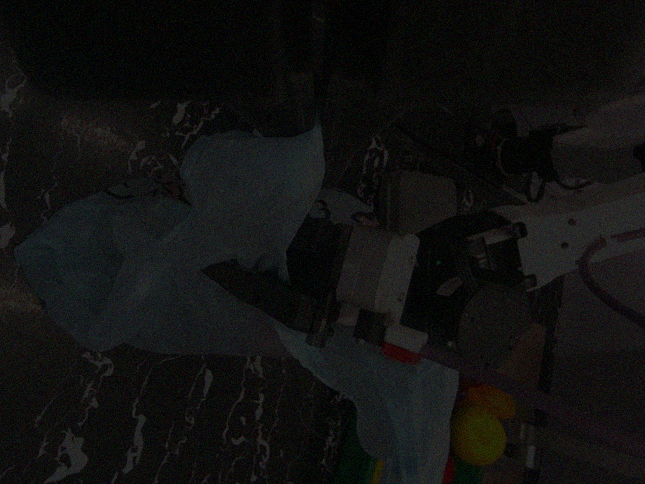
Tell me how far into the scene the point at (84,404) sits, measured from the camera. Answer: around 374 mm
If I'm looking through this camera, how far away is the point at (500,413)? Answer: around 619 mm
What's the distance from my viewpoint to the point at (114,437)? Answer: around 389 mm
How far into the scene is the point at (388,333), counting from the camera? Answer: around 220 mm
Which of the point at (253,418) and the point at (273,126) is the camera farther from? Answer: the point at (253,418)
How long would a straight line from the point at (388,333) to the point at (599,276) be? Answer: around 855 mm
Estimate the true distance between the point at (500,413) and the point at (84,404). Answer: around 528 mm
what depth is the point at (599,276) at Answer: around 893 mm
